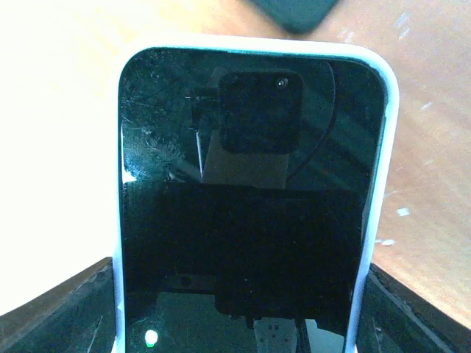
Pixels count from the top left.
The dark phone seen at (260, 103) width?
2 cm
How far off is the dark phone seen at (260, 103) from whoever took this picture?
7 cm
